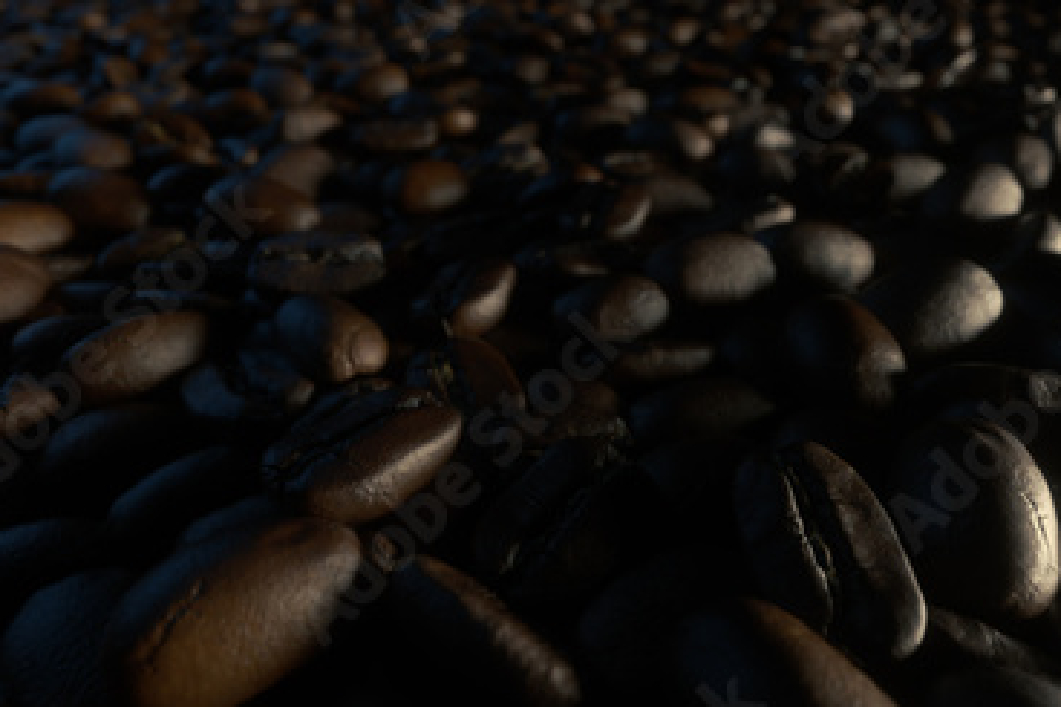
The roasted coffee bean near <229, 618> and pixel <376, 595> sit about 0.6 cm from each other.
The roasted coffee bean near <229, 618> lies at roughly 3.6 cm from the camera.
The depth of pixel <79, 367> is 5.0 cm.
From where the picture was taken, pixel <987, 523> is about 3.8 cm away.
Measured point to point, pixel <79, 367> and pixel <217, 471> are 1.2 cm apart.
From where the picture was taken, pixel <217, 471> is about 4.5 cm away.
The z-distance from the camera to pixel <376, 595> is 3.9 cm.
